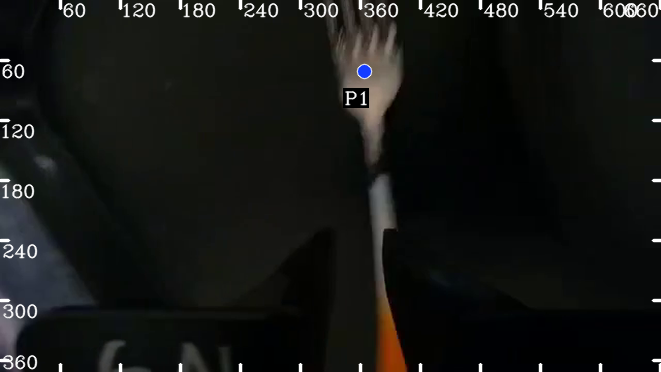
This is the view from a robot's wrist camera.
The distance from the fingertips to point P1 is 0.061 meters.
